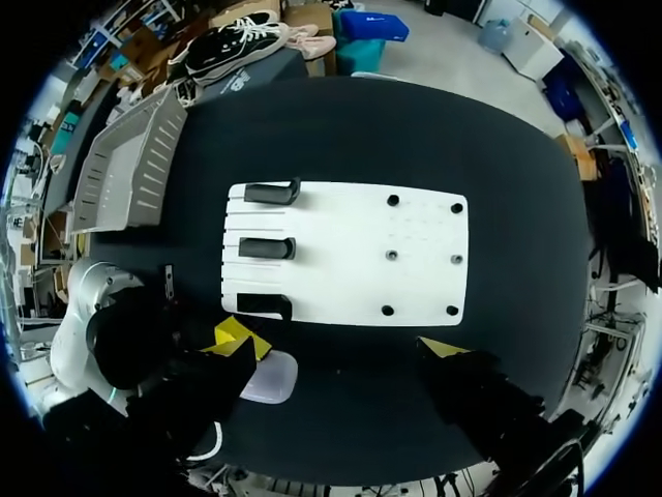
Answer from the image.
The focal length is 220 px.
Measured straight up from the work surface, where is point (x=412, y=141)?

0.0 centimetres.

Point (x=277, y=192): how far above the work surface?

2.8 centimetres.

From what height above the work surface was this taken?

24.5 centimetres.

